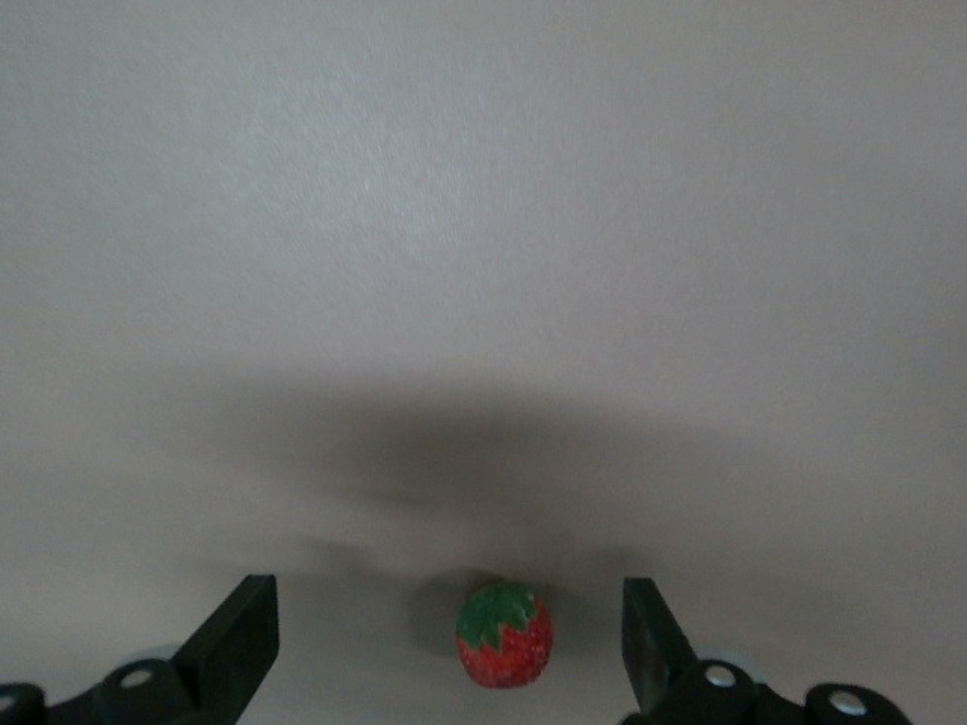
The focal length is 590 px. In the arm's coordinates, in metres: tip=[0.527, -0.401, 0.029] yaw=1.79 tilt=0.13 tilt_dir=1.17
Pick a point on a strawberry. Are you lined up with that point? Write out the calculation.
Strawberry: pixel (505, 633)
Where the gripper would land: (446, 534)
Error right in the image ~ 0.016 m
Error up in the image ~ -0.021 m
Image right, in the arm's axes = (cos(yaw), sin(yaw)) = (cos(1.79), sin(1.79)) = (-0.217, 0.976)
Image up, in the arm's axes = (-sin(yaw), cos(yaw)) = (-0.976, -0.217)
Move = error right * image right + error up * image up = 0.016 * (-0.217, 0.976) + (-0.021) * (-0.976, -0.217) = (0.017, 0.020) m
Goal = tip + move = (0.527, -0.401) + (0.017, 0.020) = (0.544, -0.381) m
Length of the move = sqrt(0.017**2 + 0.020**2) = 0.026 m
Lined up (within 0.02 m)? 0.026 >= 0.02, so no
